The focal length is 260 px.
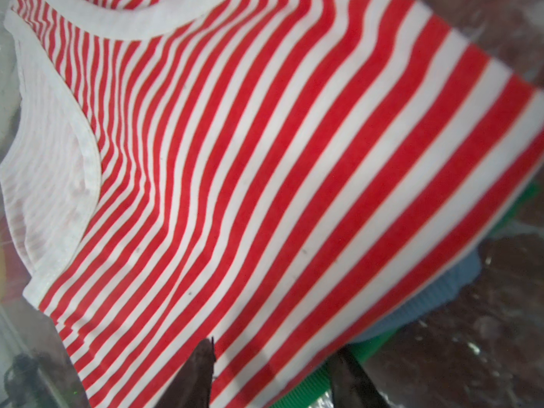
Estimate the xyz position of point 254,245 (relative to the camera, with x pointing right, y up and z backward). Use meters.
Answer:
(-0.006, -0.013, -0.090)

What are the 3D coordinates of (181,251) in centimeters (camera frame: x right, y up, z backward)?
(-4.1, -2.0, -11.5)

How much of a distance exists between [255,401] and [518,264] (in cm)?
9.3

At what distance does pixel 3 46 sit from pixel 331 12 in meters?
0.39

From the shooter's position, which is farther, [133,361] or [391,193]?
[133,361]

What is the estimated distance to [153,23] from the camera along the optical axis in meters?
0.10

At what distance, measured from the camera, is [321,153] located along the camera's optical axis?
7.2 centimetres

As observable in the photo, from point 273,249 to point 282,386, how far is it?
0.04 meters

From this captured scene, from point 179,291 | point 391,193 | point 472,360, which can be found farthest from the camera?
point 179,291

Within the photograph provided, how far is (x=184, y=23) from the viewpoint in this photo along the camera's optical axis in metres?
0.10

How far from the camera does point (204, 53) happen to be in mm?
91

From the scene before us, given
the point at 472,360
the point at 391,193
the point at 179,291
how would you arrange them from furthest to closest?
the point at 179,291
the point at 472,360
the point at 391,193

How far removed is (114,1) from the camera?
4.87 inches

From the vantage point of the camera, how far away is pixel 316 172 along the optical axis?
0.07 meters

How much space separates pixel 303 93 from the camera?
72 millimetres

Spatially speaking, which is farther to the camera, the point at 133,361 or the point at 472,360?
the point at 133,361

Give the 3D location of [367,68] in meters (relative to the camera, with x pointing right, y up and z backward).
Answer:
(0.024, 0.032, -0.065)

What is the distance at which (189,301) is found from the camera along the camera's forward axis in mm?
110

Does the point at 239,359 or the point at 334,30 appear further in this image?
the point at 239,359

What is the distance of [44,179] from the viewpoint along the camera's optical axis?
163 millimetres

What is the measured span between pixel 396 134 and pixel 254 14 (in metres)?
0.06

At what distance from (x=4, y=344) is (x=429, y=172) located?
22.39 inches

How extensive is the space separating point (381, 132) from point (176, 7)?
0.09 meters
